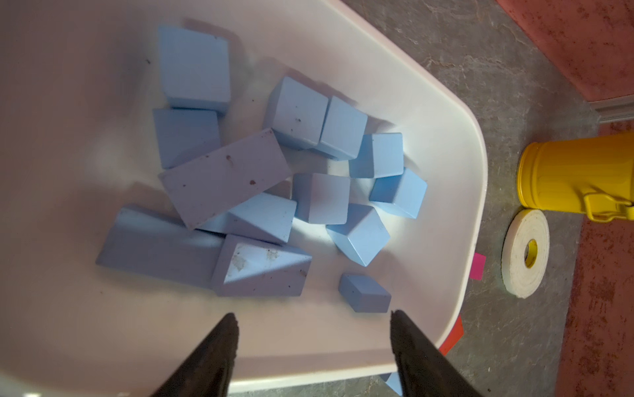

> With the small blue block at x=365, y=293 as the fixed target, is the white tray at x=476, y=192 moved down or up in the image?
down
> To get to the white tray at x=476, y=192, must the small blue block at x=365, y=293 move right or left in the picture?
right
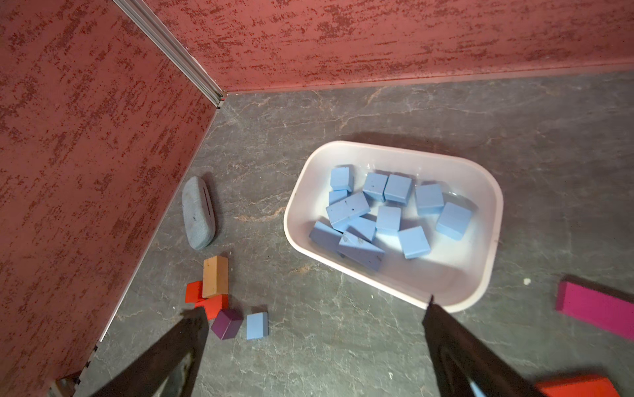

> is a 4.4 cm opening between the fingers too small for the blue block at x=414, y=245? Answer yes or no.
no
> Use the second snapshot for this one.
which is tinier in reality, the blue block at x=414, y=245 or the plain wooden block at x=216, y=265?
the blue block
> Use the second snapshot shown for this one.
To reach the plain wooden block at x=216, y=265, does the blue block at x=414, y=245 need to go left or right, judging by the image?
left
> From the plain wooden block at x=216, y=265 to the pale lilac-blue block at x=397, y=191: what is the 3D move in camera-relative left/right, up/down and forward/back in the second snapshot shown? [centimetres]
right by 28.1 cm, then up by 11.7 cm, then back by 7.4 cm
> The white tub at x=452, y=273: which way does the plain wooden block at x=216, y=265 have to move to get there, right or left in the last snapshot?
right
